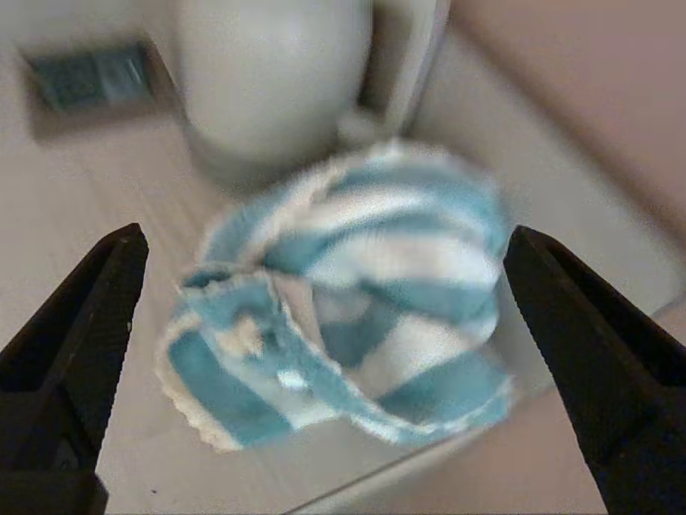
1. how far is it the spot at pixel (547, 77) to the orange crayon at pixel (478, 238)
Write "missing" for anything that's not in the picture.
missing
